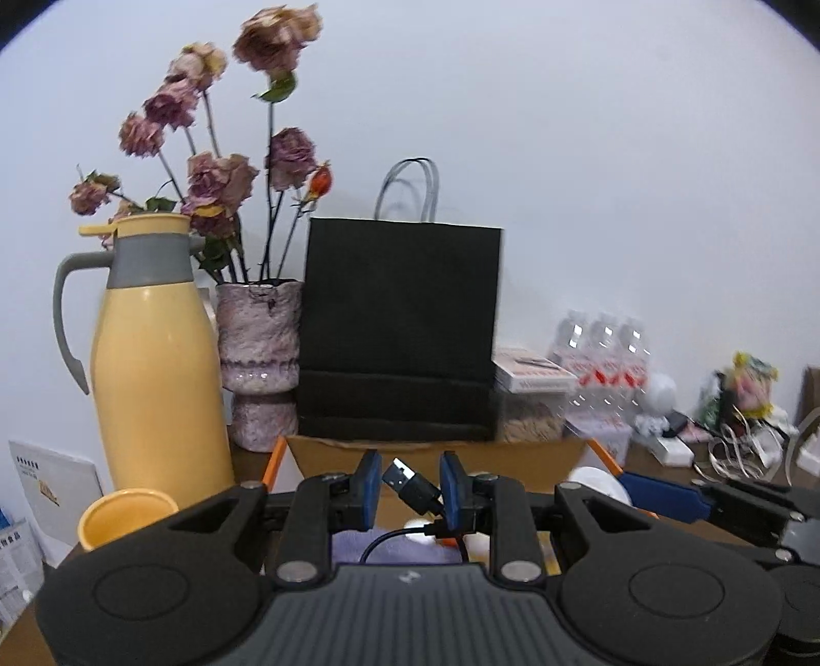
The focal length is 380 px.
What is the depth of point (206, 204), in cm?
33.8
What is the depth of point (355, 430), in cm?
51.5
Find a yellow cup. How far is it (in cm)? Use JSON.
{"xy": [126, 518], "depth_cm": 25.0}
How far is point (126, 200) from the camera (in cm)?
34.7
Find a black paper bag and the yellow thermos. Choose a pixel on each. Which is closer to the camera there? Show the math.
Black paper bag: pixel (403, 328), depth ~ 48.3 cm
Yellow thermos: pixel (154, 359), depth ~ 26.7 cm
Comparison: 26.7 < 48.3
Closer to the camera: yellow thermos
